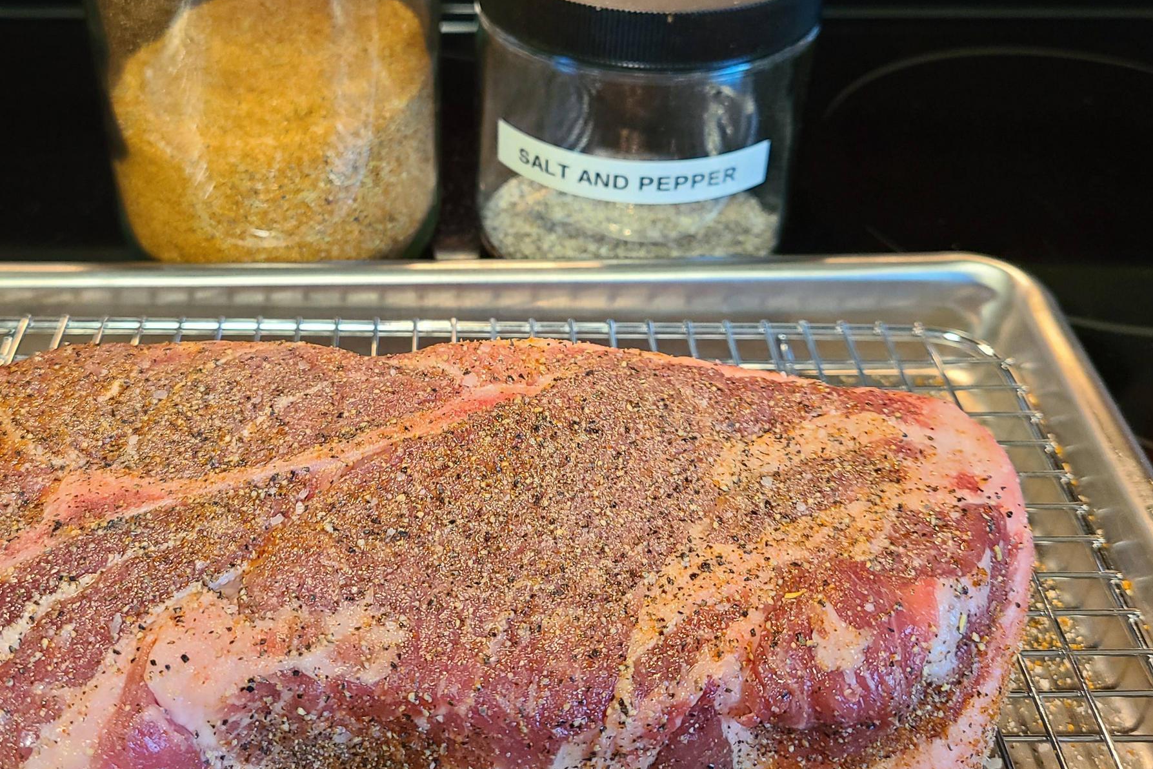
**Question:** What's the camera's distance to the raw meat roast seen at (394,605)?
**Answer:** ~0.305 m.

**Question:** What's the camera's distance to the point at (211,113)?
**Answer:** ~0.407 m.

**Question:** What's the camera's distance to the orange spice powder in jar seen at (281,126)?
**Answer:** ~0.406 m.

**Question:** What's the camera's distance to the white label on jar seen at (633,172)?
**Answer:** ~0.405 m.

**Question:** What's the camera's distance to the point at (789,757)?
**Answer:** ~0.309 m.

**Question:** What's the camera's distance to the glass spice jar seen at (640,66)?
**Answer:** ~0.387 m.

